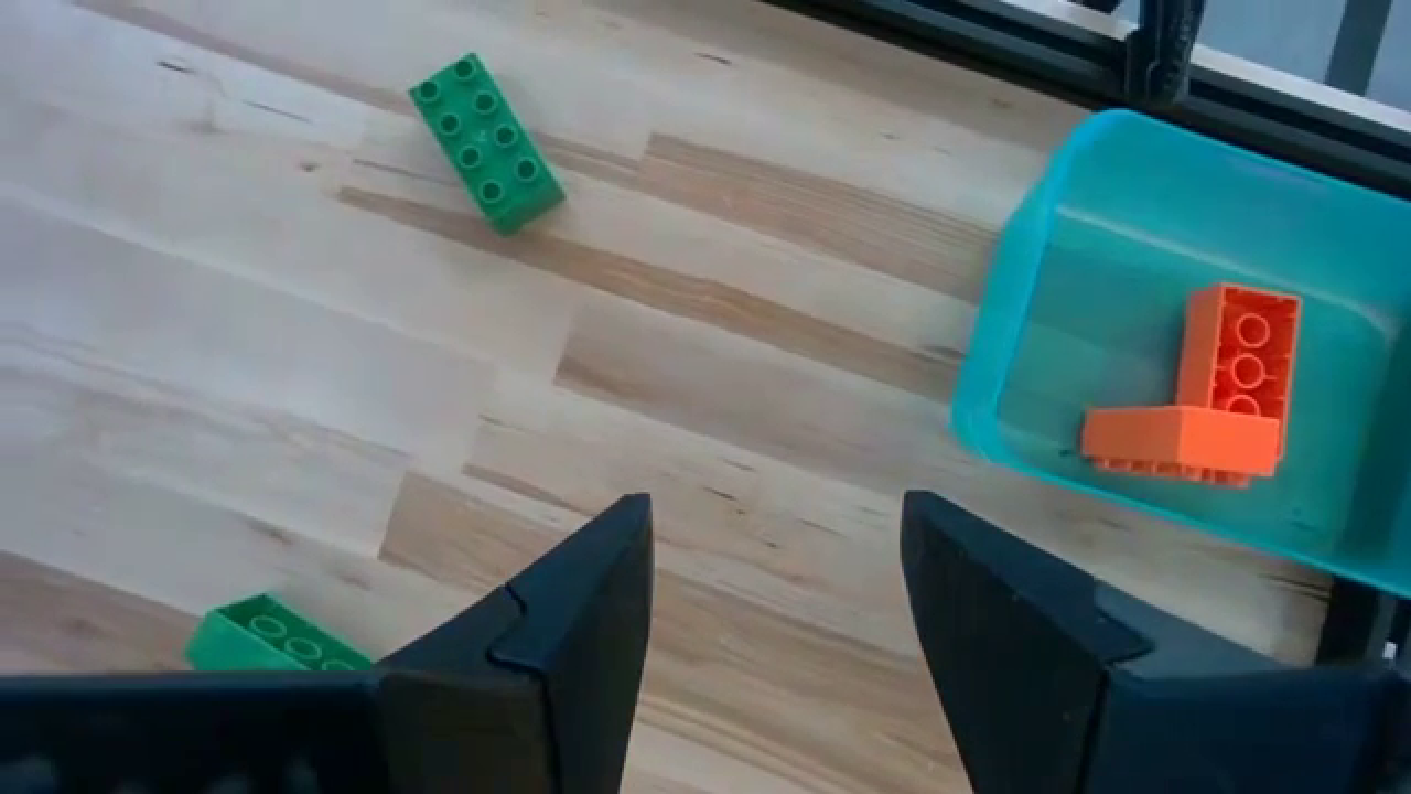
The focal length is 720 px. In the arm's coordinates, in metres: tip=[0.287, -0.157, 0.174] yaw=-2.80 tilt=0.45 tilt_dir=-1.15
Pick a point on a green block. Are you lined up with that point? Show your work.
Green block: pixel (464, 106)
Where the gripper would land: (762, 485)
Gap right in the picture ≈ -0.119 m
Gap up in the picture ≈ 0.149 m
Picture right, in the arm's axes = (cos(yaw), sin(yaw)) = (cos(-2.80), sin(-2.80)) = (-0.942, -0.335)
Picture up, in the arm's axes = (-sin(yaw), cos(yaw)) = (0.335, -0.942)
Move = gap right × picture right + gap up × picture up = -0.119 × (-0.942, -0.335) + 0.149 × (0.335, -0.942) = (0.162, -0.100) m
New position = tip + move = (0.287, -0.157) + (0.162, -0.100) = (0.449, -0.257) m
Length of the move = √(0.162² + (-0.100)²) = 0.190 m
Lined up (within 0.02 m)? 0.190 ≥ 0.02, so no
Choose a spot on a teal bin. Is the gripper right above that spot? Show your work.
Teal bin: pixel (1162, 212)
Where the gripper would land: (762, 485)
Gap right in the picture ≈ 0.167 m
Gap up in the picture ≈ 0.114 m
Picture right, in the arm's axes = (cos(yaw), sin(yaw)) = (cos(-2.80), sin(-2.80)) = (-0.942, -0.335)
Picture up, in the arm's axes = (-sin(yaw), cos(yaw)) = (0.335, -0.942)
Move = gap right × picture right + gap up × picture up = 0.167 × (-0.942, -0.335) + 0.114 × (0.335, -0.942) = (-0.119, -0.163) m
New position = tip + move = (0.287, -0.157) + (-0.119, -0.163) = (0.168, -0.320) m
Length of the move = √((-0.119)² + (-0.163)²) = 0.202 m
Lined up (within 0.02 m)? 0.202 ≥ 0.02, so no
